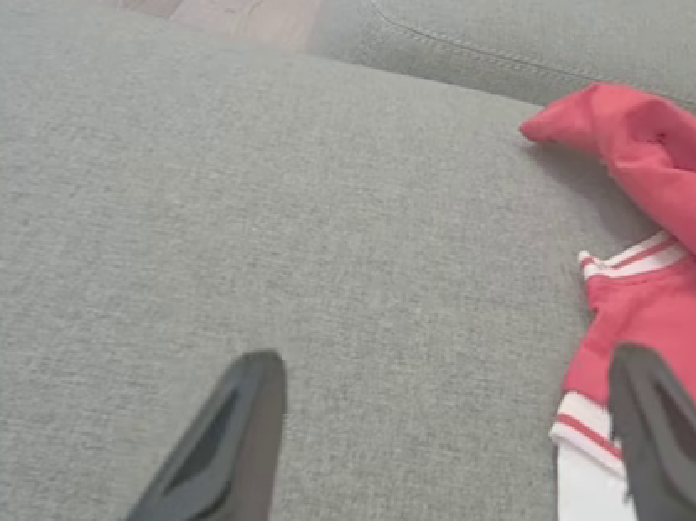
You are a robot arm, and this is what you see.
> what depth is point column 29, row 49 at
Roughly 39 cm
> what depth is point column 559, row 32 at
Roughly 61 cm
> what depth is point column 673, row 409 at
Roughly 9 cm
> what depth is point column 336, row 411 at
Roughly 23 cm
